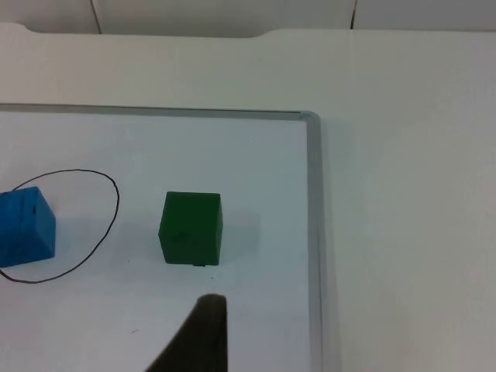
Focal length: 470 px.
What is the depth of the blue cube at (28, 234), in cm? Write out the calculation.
Physical size ≈ 7.0 cm
Edge pixels: (28, 187), (28, 263)
Apparent size = 263 - 187 = 76 px
Distance = focal length * physical size / apparent size = 470 * 7.0 / 76 = 43.3 cm
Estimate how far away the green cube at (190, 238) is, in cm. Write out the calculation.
Physical size ≈ 6.6 cm
Edge pixels: (189, 264), (192, 192)
Apparent size = sqrt((192 - 189)^2 + (264 - 192)^2) = 72 px
Distance = focal length * physical size / apparent size = 470 * 6.6 / 72 = 43.1 cm
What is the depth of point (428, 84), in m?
0.614
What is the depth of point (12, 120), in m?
0.581
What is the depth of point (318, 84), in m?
0.622
